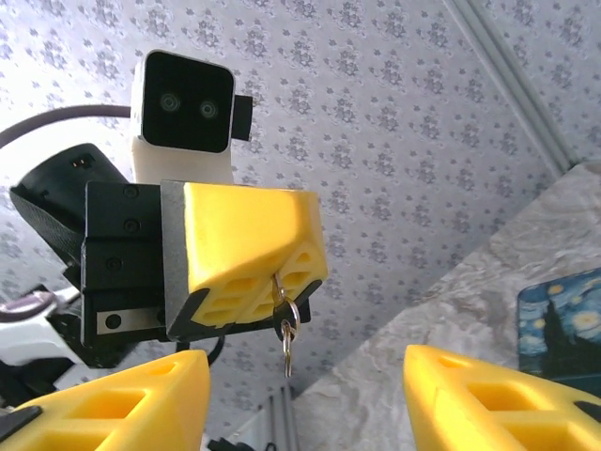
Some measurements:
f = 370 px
The z-distance from the camera to the thin metal key is 11 cm.
